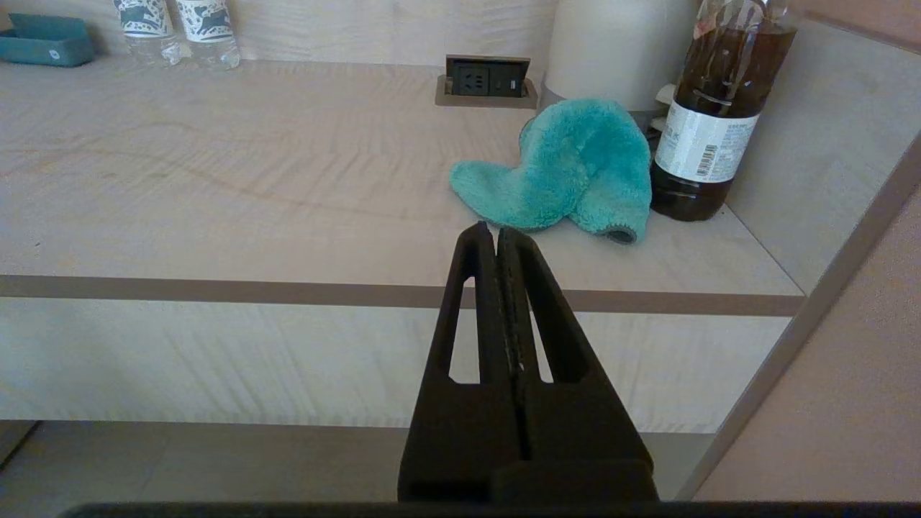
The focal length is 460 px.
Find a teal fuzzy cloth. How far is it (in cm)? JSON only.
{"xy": [580, 177], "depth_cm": 35.4}
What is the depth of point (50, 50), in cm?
62.3
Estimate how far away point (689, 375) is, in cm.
33.6
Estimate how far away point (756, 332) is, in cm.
30.7
